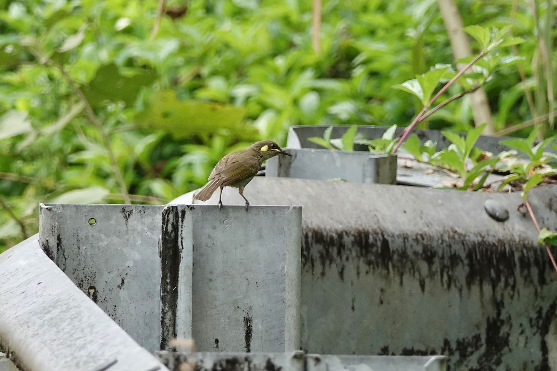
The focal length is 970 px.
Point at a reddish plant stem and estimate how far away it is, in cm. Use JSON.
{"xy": [435, 99], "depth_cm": 142.9}
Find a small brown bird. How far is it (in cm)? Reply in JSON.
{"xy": [239, 169], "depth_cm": 122.5}
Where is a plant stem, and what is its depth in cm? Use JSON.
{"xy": [100, 129], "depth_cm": 189.7}
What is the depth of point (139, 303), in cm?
106.4
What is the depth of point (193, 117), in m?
1.996
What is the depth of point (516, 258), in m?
1.208
